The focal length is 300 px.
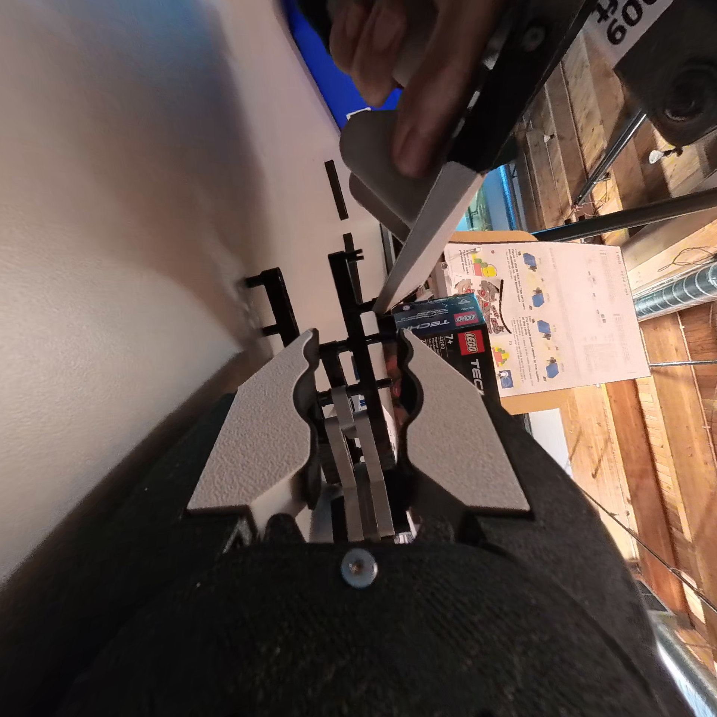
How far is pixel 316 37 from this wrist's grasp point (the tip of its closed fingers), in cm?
28.9

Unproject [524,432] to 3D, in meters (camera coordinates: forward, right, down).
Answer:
(0.080, 0.044, 0.020)

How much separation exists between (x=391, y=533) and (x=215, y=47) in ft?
0.841

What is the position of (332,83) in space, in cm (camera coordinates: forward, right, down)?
(31.0, -2.7, -28.4)

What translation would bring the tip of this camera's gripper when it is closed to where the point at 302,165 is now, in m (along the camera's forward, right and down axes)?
(0.087, -0.044, -0.139)

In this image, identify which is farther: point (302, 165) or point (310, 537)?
point (302, 165)

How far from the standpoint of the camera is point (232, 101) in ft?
0.512

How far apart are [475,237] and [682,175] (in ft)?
14.535

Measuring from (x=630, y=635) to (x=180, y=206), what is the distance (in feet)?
0.521

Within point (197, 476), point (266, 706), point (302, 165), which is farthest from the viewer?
point (302, 165)

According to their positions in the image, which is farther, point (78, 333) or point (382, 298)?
point (382, 298)

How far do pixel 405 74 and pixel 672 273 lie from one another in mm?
3939

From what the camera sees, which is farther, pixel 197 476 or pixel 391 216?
pixel 391 216

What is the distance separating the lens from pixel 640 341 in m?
0.623

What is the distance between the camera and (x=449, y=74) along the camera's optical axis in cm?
10.1

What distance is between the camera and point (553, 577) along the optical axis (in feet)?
0.171

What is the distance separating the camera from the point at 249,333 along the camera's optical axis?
0.137 meters

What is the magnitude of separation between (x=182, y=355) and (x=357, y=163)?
0.100 m

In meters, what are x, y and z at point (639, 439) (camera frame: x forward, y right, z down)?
(4.588, 4.286, 1.233)

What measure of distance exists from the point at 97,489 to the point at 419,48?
183 millimetres

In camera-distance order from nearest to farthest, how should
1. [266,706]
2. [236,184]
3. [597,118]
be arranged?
1. [266,706]
2. [236,184]
3. [597,118]

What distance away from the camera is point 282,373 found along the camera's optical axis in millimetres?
101

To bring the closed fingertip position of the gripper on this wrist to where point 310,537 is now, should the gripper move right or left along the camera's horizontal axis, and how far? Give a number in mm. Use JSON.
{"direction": "left", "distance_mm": 25}

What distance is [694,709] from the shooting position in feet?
9.728

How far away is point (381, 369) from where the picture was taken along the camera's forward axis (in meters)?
0.401

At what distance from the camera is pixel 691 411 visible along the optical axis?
3.467 m

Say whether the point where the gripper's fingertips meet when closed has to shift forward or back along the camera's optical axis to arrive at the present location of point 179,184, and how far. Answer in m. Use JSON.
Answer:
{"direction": "back", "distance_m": 0.041}
